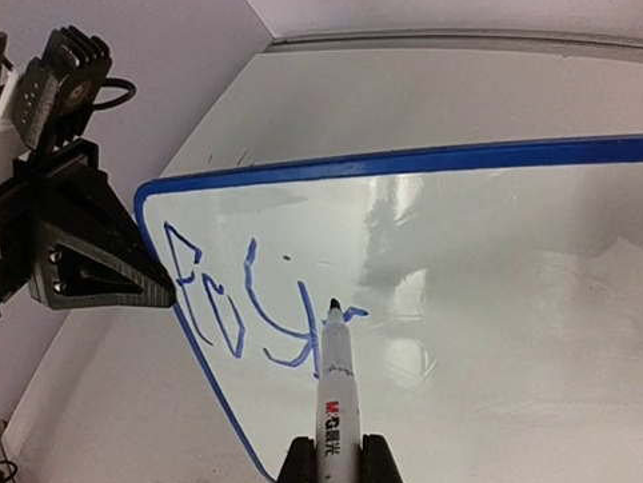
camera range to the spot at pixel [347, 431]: 3.7 inches
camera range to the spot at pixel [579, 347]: 4.8 inches
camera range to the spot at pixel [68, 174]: 8.6 inches
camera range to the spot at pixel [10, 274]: 7.8 inches
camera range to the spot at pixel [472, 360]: 5.7 inches
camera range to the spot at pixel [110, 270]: 8.9 inches
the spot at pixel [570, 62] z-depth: 14.2 inches
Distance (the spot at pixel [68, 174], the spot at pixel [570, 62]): 16.2 inches
